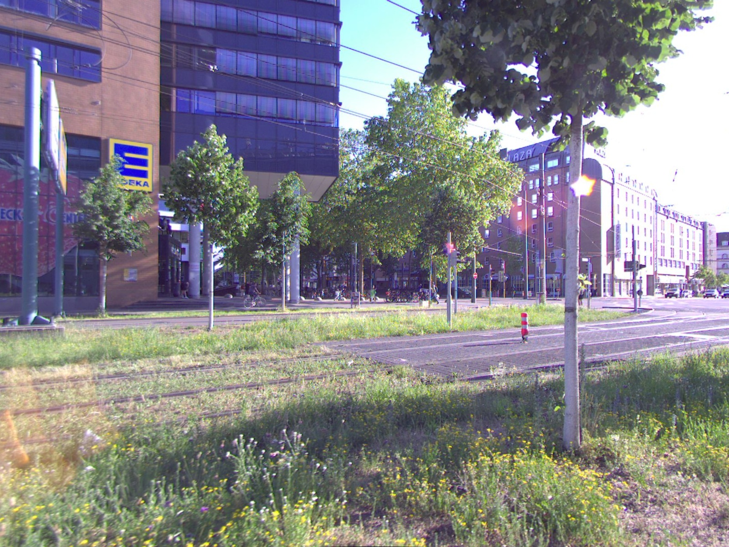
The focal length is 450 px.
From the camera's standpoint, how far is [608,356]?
9.73 m

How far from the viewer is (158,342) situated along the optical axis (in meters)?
11.2

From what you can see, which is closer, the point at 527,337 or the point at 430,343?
the point at 430,343

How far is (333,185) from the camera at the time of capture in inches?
1932

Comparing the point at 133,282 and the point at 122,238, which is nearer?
the point at 122,238

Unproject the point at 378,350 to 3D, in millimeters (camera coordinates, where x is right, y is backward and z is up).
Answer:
(343, -10636, -1755)

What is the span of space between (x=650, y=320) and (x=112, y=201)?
25.5 m

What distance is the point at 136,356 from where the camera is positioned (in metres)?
9.93

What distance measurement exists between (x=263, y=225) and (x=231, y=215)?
488 inches

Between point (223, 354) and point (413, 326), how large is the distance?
7078mm

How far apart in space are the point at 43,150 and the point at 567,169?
702 inches

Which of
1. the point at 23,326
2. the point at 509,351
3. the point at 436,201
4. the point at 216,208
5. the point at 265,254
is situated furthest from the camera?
the point at 265,254

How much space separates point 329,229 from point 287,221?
2476 cm

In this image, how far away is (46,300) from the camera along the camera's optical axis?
27408 millimetres

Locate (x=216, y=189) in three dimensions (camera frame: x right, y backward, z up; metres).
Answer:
(-4.44, -13.61, 2.42)

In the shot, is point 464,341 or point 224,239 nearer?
point 464,341

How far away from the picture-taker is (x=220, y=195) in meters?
14.8

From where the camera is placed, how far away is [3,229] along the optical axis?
26515mm

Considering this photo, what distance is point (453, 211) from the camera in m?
20.4

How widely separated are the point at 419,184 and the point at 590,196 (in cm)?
5357

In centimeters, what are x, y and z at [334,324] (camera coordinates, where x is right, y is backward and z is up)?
(-98, -1488, -162)

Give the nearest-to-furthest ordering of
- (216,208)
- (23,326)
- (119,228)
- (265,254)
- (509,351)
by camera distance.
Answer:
(509,351) < (23,326) < (216,208) < (119,228) < (265,254)

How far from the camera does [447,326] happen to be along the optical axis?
1589cm
